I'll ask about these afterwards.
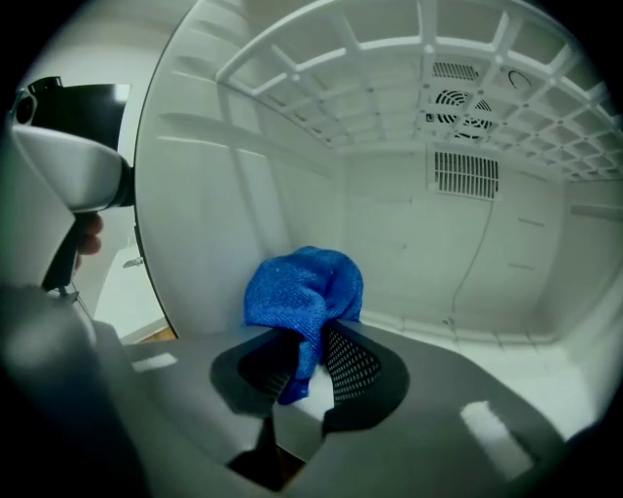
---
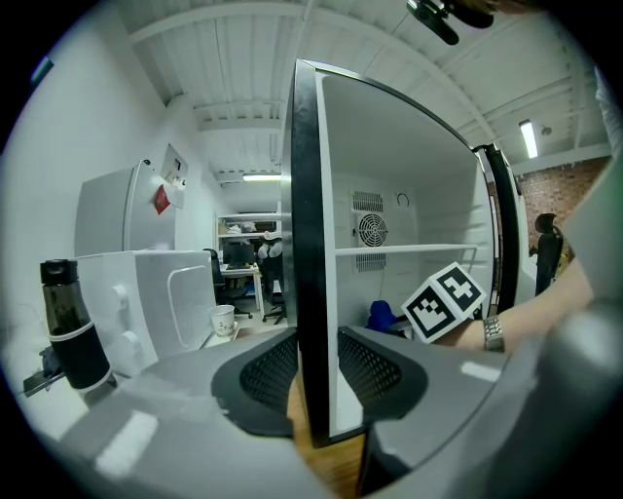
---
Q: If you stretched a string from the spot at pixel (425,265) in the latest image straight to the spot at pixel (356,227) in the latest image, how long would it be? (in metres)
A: 0.245
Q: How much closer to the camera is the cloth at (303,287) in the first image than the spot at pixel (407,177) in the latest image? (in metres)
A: 0.235
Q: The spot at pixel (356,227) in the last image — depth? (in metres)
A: 0.331
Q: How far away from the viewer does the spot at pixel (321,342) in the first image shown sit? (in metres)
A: 0.091
